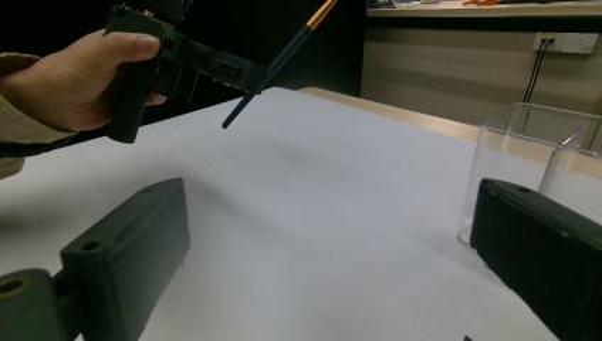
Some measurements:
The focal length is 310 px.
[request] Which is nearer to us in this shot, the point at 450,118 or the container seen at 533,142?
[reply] I'd say the container seen at 533,142.
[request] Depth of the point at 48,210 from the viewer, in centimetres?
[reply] 33.1 cm.
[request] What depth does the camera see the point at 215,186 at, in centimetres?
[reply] That's 35.0 cm.
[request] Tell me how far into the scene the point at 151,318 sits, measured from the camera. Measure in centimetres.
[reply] Close to 20.9 cm.
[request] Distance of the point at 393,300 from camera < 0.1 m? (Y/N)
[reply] N
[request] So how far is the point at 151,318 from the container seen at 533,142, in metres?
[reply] Straight line: 0.268 m.
